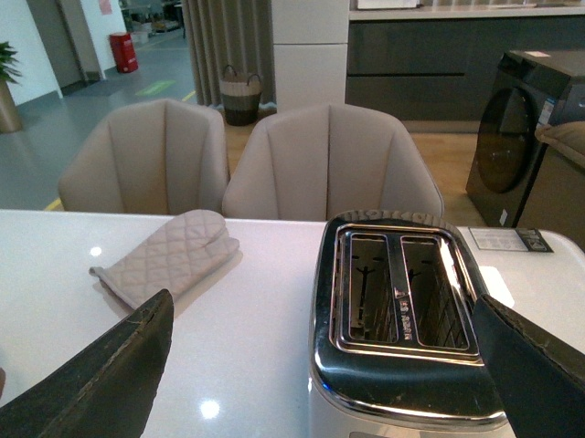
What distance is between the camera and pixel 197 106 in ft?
3.16

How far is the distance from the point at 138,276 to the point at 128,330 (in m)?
0.55

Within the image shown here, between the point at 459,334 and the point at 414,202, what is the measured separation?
55.9cm

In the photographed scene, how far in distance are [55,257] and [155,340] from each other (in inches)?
28.66

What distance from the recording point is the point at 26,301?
0.59 metres

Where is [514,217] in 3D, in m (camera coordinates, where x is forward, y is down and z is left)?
(1.829, -0.027, -1.122)

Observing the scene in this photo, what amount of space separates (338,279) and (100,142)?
0.88 metres

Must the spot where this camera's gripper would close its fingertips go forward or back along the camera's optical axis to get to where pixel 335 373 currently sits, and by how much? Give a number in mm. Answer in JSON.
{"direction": "forward", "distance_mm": 159}

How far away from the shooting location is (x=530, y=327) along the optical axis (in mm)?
83

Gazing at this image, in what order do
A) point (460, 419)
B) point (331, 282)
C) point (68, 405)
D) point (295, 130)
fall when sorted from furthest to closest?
point (295, 130) → point (331, 282) → point (460, 419) → point (68, 405)

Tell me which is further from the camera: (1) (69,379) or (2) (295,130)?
(2) (295,130)

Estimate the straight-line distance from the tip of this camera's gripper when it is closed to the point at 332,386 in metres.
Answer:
0.18

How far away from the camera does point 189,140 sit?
0.94 meters

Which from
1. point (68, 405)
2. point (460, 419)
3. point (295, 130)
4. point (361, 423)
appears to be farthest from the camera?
point (295, 130)

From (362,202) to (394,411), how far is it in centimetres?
69.7

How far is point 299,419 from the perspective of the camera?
0.42m

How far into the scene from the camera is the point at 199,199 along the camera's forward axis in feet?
3.10

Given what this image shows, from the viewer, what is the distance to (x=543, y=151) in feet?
5.23

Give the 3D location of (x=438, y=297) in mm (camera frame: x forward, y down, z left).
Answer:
(380, 78, -153)

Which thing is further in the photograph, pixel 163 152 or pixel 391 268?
pixel 163 152

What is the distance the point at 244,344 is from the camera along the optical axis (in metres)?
0.52

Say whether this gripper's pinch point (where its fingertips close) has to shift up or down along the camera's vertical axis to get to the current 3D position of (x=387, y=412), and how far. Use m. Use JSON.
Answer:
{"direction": "down", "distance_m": 0.106}

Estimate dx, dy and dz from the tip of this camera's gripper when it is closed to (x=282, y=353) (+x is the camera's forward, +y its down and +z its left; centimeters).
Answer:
(40.1, 15.8, 2.1)

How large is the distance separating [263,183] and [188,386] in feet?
1.69

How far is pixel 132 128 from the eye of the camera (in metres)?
0.97

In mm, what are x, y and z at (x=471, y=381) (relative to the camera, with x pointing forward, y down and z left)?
(250, 110, -124)
